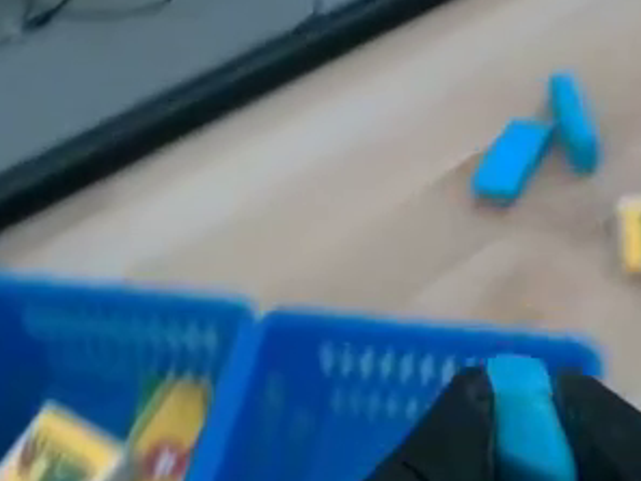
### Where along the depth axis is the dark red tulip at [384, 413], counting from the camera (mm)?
I can't spot any dark red tulip.

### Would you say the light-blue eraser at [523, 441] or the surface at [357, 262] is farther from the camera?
Farther: the surface at [357, 262]

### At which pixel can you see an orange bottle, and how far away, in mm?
This photo doesn't show any orange bottle.

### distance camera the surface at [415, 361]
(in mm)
Roughly 231 millimetres.

